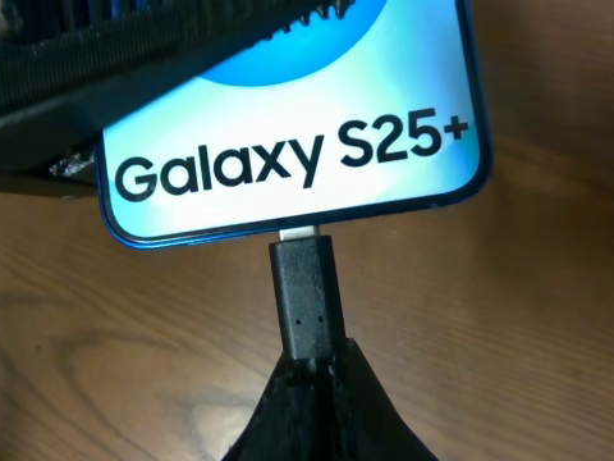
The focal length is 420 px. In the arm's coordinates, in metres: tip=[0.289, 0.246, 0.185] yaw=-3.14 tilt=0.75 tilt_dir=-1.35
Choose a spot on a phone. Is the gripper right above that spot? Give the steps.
Phone: at (328, 132)
Where the gripper would land: (309, 381)
Offset right in the image: about 0.009 m
Offset up in the image: about 0.045 m
Image right, in the arm's axes = (cos(yaw), sin(yaw)) = (cos(-3.14), sin(-3.14)) = (-1.000, -0.002)
Image up, in the arm's axes = (-sin(yaw), cos(yaw)) = (0.002, -1.000)
Move = offset right * image right + offset up * image up = 0.009 * (-1.000, -0.002) + 0.045 * (0.002, -1.000) = (-0.009, -0.045) m
Target = tip + move = (0.289, 0.246) + (-0.009, -0.045) = (0.280, 0.201) m
Distance to move = sqrt((-0.009)^2 + (-0.045)^2) = 0.046 m
Lined up (within 0.02 m)? 0.046 >= 0.02, so no
